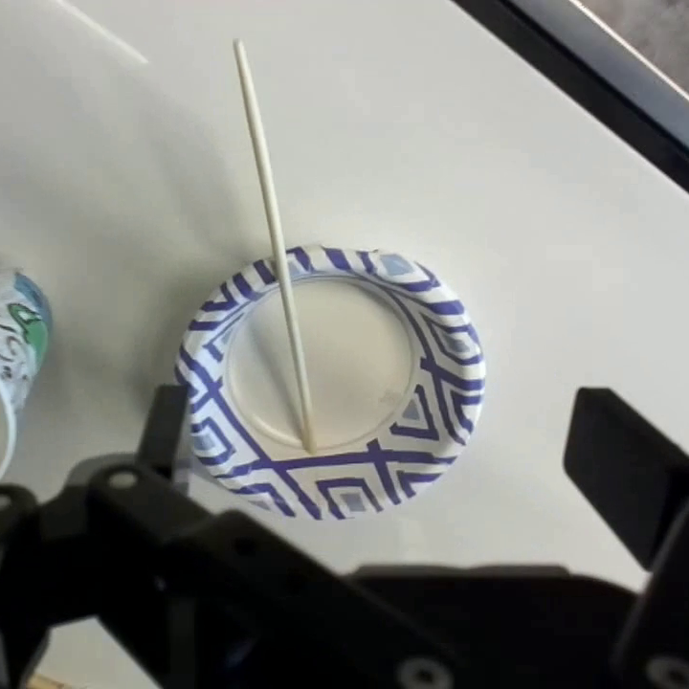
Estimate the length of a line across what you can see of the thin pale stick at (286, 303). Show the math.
Real span ~ 21.2 cm
Edge pixels: (241, 42), (312, 452)
Apparent span = sqrt((312 - 241)**2 + (452 - 42)**2) = 416 px
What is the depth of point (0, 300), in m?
0.303
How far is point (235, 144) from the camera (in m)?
0.330
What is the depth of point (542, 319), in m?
0.362
